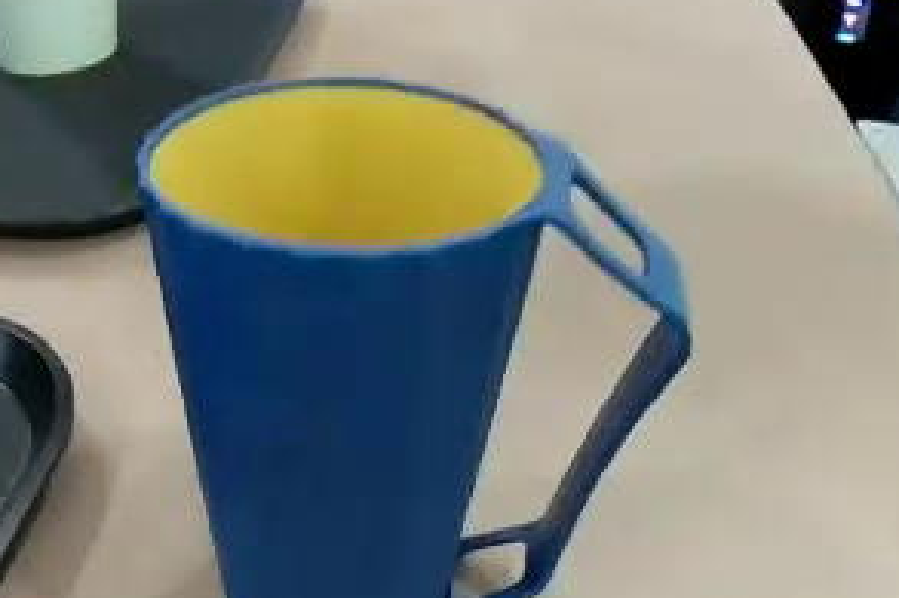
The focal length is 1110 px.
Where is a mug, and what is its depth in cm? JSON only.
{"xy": [363, 381], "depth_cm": 19.4}
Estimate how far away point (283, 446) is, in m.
0.207
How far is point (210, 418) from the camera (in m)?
0.212
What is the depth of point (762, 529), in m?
0.293
